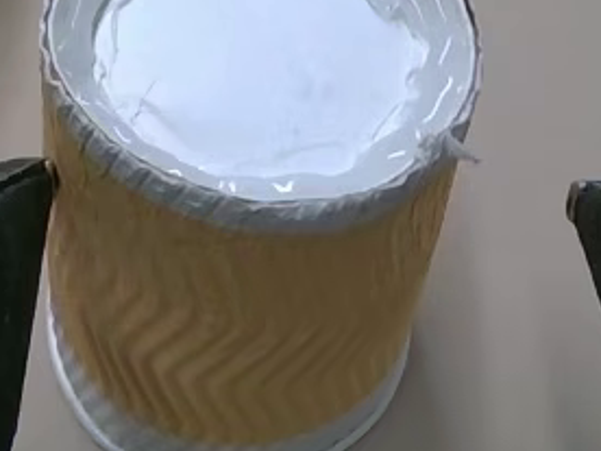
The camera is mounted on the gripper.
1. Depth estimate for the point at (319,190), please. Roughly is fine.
~10 centimeters
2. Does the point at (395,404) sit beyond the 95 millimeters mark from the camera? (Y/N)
Y
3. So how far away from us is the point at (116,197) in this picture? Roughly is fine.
~10 centimeters
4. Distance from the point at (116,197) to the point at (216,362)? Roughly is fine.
~3 centimeters
